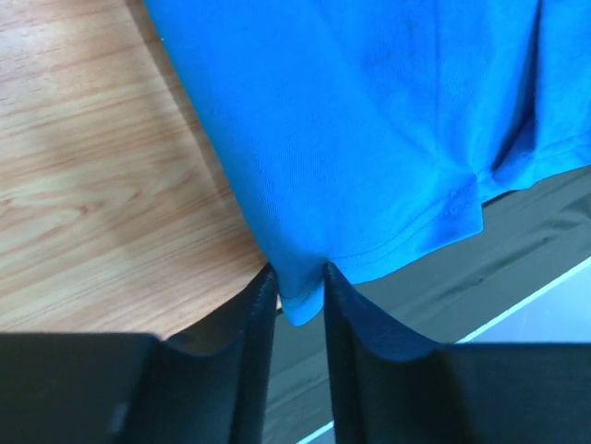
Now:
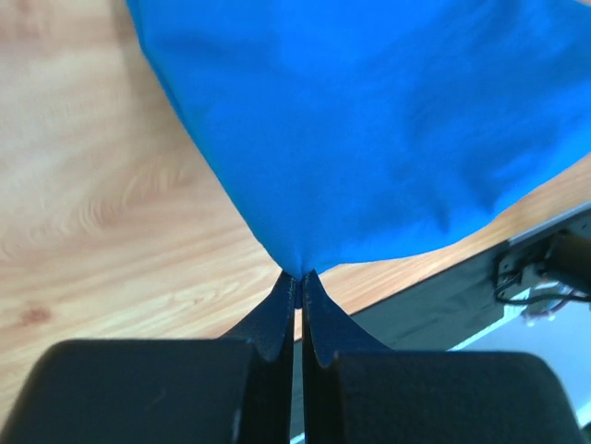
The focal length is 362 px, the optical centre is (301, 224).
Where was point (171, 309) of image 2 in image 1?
[14, 232]
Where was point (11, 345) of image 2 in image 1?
out of view
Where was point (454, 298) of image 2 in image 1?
[575, 206]
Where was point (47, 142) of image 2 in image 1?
out of view
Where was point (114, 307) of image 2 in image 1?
out of view
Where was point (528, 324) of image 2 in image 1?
out of view
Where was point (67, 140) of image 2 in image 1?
out of view
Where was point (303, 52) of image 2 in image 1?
out of view
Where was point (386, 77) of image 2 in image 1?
out of view
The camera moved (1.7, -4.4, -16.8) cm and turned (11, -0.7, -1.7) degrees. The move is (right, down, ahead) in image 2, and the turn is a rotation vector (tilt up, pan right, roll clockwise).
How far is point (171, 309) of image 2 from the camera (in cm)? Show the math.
Match in image 1: (14, 232)
Lens distortion: small
Without the rotation = (14, 232) rotated by (-11, 0.7, 1.7) degrees = (14, 294)
Shift in x = 14 − 171 = -157 px
Pixels from centre = 14 − 301 = -287 px
Depth = (focal length × move right − pixels from centre × move ahead) / shift = (362 × 1.7 − (-287) × (-16.8)) / (-157) = (615.4 − 4821.6) / (-157) = -4206.2 / (-157) = 26.8 cm
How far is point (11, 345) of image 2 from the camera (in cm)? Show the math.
Match in image 1: out of view, so can't triangulate
Depth by eye ≈ 22.9 cm
